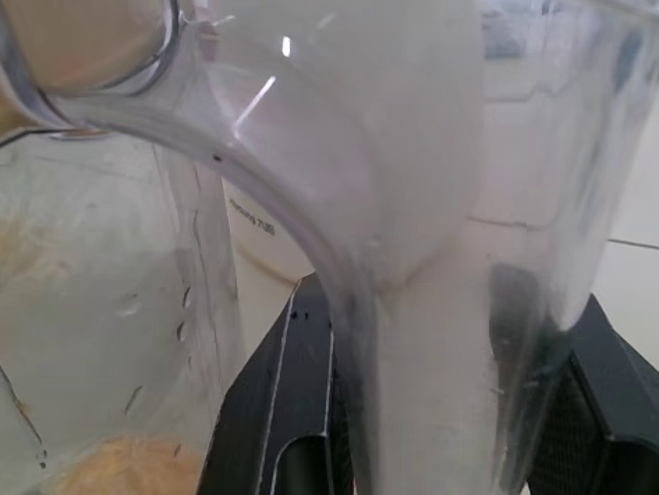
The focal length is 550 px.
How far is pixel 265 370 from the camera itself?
0.066 m

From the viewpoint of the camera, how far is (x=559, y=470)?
0.066 meters

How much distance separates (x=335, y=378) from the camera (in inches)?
2.61

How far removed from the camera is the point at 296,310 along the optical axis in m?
0.074

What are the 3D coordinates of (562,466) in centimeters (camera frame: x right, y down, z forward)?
(2.8, 2.7, 6.5)

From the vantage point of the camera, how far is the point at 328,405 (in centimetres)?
6.2

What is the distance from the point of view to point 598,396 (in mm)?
62

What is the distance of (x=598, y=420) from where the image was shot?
6.0 cm

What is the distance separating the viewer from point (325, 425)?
60 mm

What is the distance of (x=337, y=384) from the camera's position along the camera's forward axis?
0.219 ft
